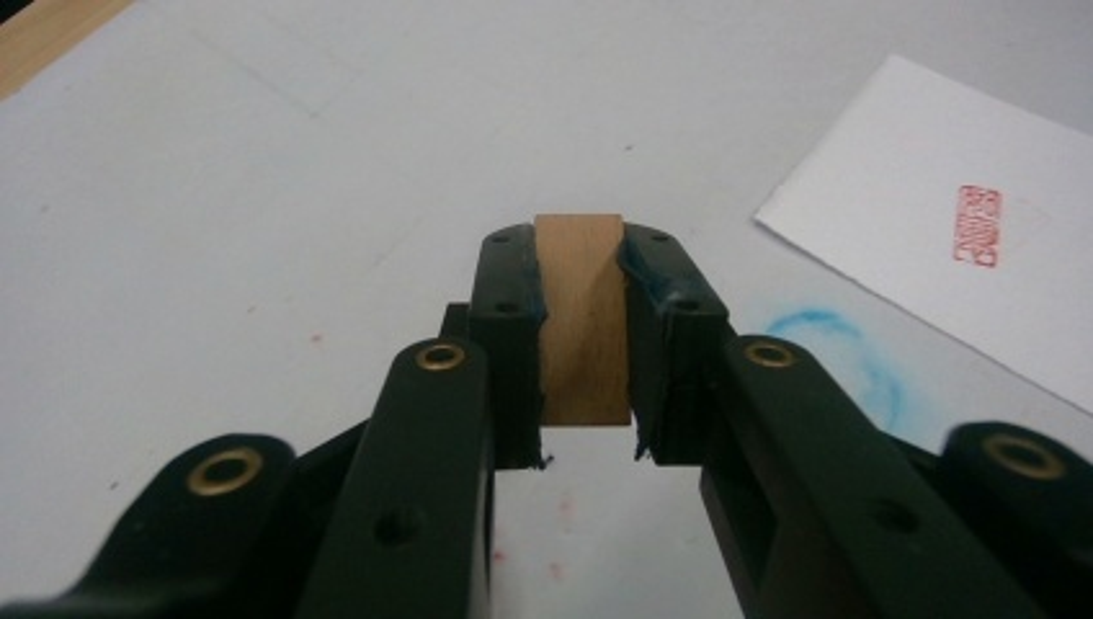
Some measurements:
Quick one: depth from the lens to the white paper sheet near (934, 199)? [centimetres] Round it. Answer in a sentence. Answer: From where the picture was taken, the white paper sheet near (934, 199) is about 20 cm away.
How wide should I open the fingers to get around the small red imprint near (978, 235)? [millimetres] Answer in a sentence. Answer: In reality, the small red imprint near (978, 235) is 14 mm wide.
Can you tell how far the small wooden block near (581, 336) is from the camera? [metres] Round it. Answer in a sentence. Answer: The small wooden block near (581, 336) is at a depth of 0.10 m.
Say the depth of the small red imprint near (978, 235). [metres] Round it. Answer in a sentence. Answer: From the lens, the small red imprint near (978, 235) is about 0.19 m away.
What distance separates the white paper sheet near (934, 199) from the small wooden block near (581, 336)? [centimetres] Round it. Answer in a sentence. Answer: The small wooden block near (581, 336) lies at a distance from the white paper sheet near (934, 199) of about 17 cm.
